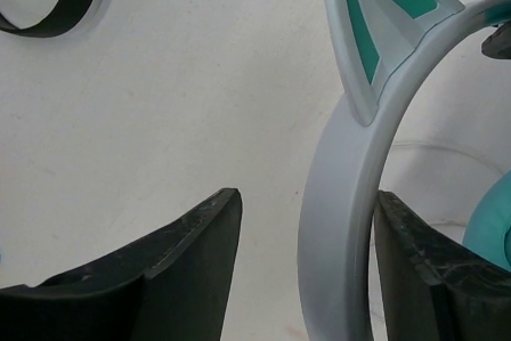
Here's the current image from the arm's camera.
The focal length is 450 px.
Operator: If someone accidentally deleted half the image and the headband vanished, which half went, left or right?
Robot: right
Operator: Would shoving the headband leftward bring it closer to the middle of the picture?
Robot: yes
